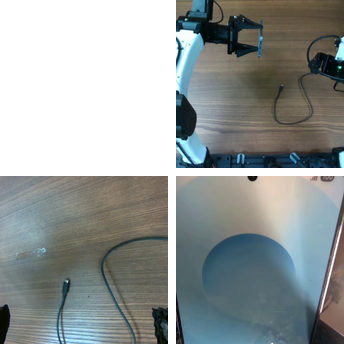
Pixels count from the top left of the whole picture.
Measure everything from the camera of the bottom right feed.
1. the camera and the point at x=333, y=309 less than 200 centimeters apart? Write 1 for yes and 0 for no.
0
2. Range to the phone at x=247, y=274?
About 7.7 centimeters
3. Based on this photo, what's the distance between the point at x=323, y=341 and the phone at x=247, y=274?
About 4.6 centimeters
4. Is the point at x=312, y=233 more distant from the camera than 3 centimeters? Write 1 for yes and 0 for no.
1
